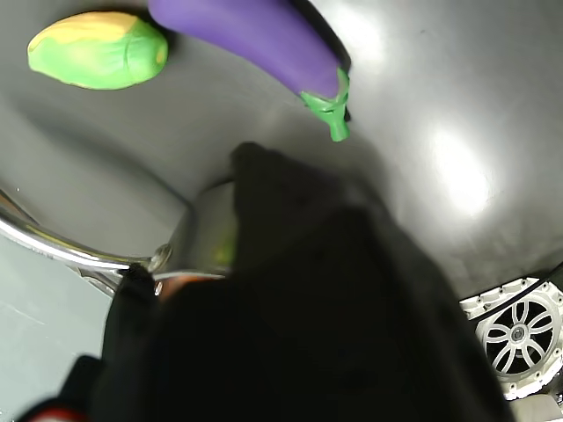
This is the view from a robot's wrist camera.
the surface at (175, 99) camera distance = 9.9 in
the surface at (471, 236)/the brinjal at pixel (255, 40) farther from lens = The surface at (471, 236)
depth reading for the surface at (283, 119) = 9.6 in
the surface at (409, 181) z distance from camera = 10.0 in
